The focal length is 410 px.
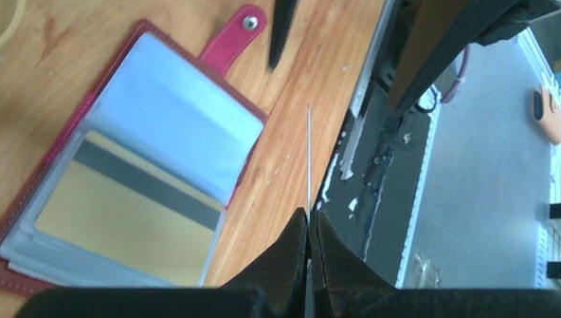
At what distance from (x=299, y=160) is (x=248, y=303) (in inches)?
11.24

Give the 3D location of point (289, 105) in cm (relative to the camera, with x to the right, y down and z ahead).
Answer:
(0.8, -4.1, 32.1)

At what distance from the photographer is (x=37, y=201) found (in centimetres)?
18.9

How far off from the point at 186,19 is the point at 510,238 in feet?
1.72

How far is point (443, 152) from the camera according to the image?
462 mm

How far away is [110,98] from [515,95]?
642 mm

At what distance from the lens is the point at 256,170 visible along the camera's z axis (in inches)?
11.50

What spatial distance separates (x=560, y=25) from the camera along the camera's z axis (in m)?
3.87

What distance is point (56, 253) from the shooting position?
19.2cm

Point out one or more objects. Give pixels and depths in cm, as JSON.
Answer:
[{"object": "card holder", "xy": [179, 121], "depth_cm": 24.7}, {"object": "gold card", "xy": [127, 215], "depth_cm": 21.3}]

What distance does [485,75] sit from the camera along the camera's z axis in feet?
1.90

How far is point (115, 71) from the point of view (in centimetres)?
23.3

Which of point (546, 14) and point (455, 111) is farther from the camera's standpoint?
point (455, 111)

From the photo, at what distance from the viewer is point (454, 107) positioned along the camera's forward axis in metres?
0.50

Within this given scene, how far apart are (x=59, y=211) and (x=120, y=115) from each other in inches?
2.37

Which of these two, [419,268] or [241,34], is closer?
[241,34]

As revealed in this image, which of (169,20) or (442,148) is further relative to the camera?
(442,148)

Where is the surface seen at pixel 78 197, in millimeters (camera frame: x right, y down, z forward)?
(-95, 18, 199)
